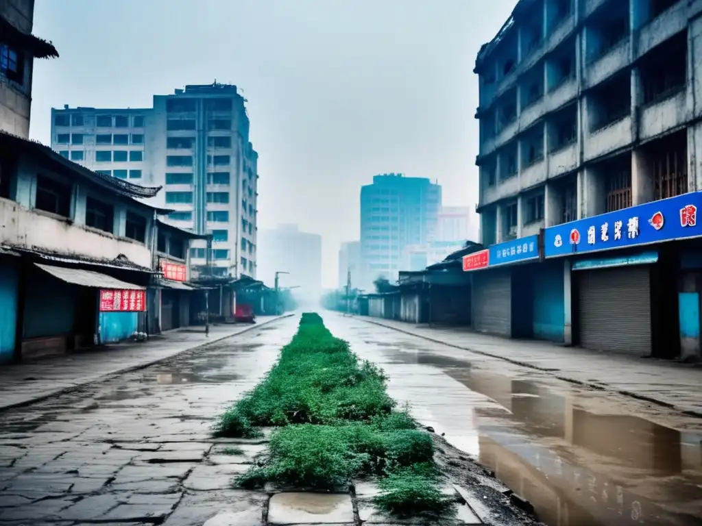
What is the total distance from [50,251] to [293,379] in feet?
42.9

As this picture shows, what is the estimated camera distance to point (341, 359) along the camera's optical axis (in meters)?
15.8

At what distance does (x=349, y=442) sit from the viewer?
271 inches

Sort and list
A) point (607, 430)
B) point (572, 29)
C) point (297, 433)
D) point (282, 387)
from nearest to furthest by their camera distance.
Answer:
point (297, 433)
point (607, 430)
point (282, 387)
point (572, 29)

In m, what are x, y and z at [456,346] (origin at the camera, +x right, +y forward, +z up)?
(4.98, 27.11, -3.92)

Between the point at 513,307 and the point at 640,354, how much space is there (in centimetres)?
1154

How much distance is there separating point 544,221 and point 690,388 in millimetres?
17830

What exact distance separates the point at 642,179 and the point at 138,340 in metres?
24.1

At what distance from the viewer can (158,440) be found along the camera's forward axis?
7738mm

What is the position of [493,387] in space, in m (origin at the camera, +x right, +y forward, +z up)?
(3.37, 13.66, -2.96)

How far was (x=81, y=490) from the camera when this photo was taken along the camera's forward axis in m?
5.49

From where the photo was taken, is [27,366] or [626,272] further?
[626,272]

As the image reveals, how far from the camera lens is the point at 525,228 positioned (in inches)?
1297

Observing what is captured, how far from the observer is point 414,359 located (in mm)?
20641

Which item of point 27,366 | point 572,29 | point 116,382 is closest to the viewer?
point 116,382

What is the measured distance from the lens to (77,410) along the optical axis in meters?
10.2

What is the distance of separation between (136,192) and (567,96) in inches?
859

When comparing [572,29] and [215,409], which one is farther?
[572,29]

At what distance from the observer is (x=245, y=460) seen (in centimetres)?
666

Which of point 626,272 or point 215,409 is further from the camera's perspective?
point 626,272

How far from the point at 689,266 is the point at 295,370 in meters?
14.3

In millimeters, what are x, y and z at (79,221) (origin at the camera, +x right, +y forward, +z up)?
(-11307, 24047, 1730)

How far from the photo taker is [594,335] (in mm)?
25438
